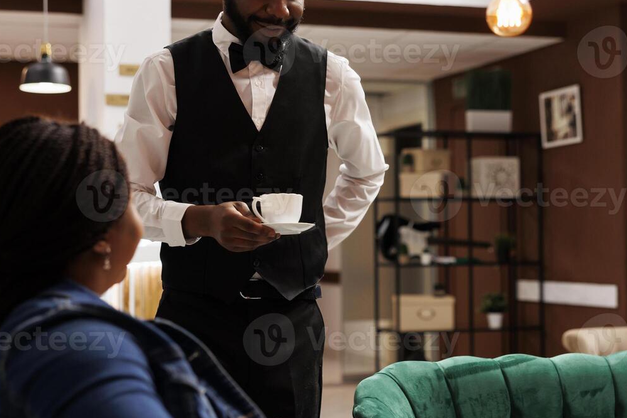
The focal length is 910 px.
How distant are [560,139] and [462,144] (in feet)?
4.40

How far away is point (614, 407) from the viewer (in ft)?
7.35

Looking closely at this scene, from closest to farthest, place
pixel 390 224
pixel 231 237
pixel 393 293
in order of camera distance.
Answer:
pixel 231 237
pixel 390 224
pixel 393 293

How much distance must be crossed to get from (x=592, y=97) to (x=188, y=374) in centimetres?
612

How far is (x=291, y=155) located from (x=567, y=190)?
548 cm

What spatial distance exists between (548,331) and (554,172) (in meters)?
1.25

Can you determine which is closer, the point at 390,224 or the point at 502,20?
the point at 502,20

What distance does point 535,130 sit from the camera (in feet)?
24.0

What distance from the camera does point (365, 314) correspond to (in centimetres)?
870

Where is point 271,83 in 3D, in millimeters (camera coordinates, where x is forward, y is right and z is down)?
(1816, -83, -250)

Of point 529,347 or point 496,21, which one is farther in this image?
point 529,347

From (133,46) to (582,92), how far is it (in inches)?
130

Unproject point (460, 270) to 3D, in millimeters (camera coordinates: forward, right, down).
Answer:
(8162, 1321, 553)

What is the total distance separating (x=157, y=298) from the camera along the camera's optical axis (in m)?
3.84

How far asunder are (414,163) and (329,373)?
8.20ft

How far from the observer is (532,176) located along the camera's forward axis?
7344mm

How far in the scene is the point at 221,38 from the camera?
5.96 ft

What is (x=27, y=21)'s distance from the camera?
654 centimetres

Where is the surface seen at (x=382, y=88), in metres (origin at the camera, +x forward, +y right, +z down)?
(9.05, 0.68, -1.19)

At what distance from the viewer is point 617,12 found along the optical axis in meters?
6.31

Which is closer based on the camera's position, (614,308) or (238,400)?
(238,400)

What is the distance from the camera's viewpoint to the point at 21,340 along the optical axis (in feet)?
2.83

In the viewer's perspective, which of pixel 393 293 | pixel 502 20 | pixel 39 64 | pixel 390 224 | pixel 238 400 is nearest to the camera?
pixel 238 400
